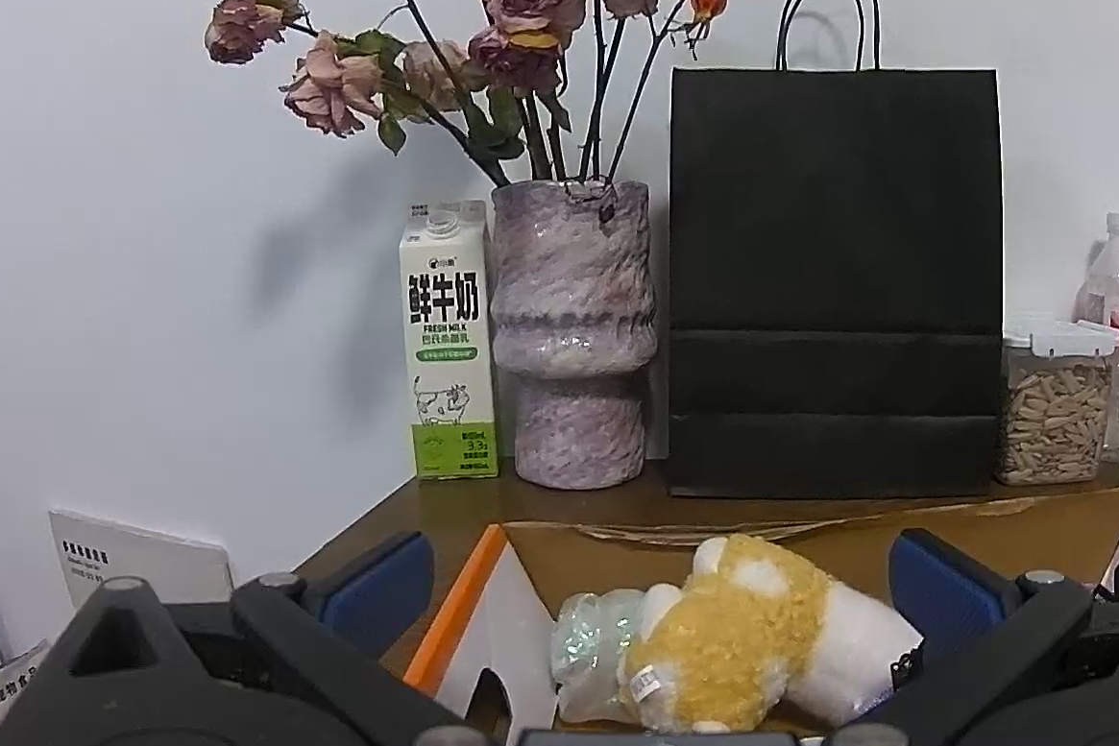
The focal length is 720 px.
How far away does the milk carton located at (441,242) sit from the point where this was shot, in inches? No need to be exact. Approximately 22 inches.
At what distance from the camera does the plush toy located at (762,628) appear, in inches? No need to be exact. Approximately 9 inches.
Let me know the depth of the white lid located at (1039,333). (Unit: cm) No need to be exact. Approximately 52 centimeters.
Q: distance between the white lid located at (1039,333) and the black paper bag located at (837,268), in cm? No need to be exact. Approximately 18 centimeters.
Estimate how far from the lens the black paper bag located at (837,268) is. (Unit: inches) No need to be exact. Approximately 20 inches.
